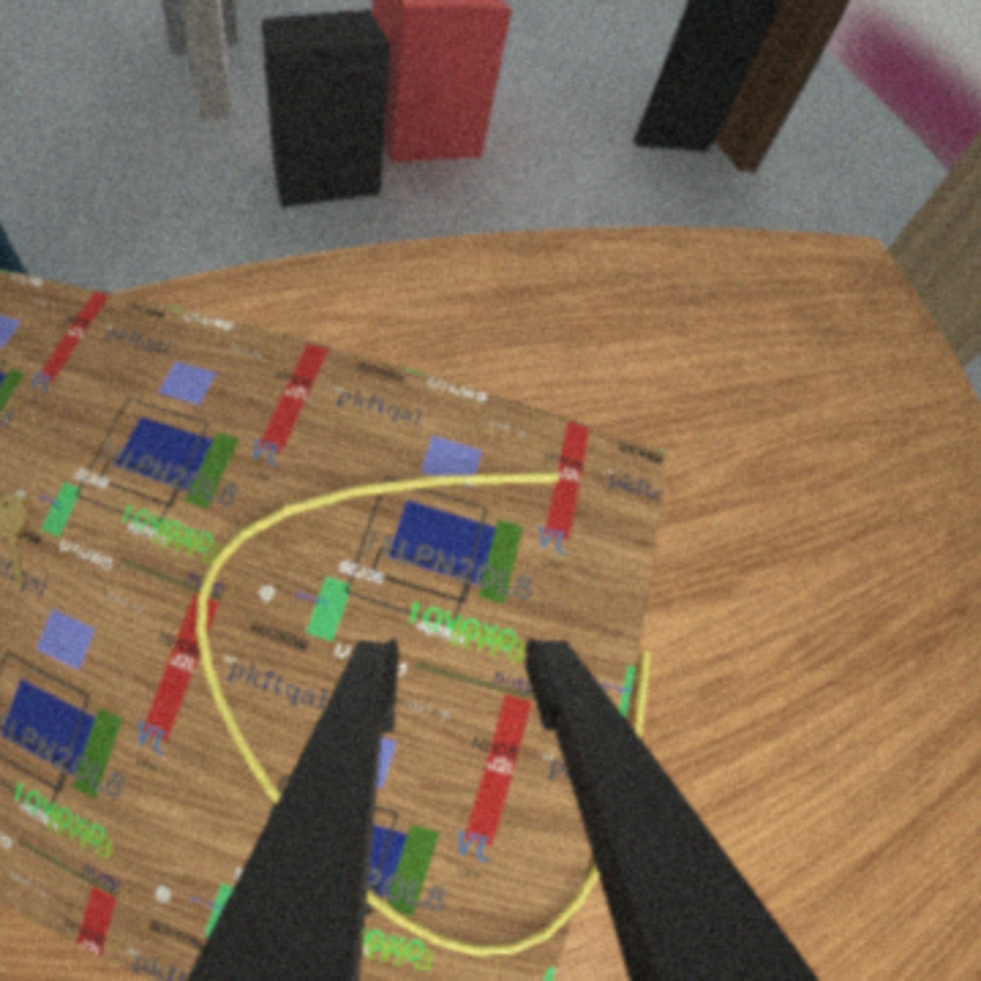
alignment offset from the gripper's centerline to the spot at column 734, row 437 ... 0.207 m right, then 0.014 m up
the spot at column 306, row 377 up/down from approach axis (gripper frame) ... 0.050 m up
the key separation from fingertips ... 0.304 m
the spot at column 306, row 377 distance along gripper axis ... 0.250 m
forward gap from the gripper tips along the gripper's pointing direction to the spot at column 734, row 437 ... 0.258 m
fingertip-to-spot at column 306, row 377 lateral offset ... 0.080 m left
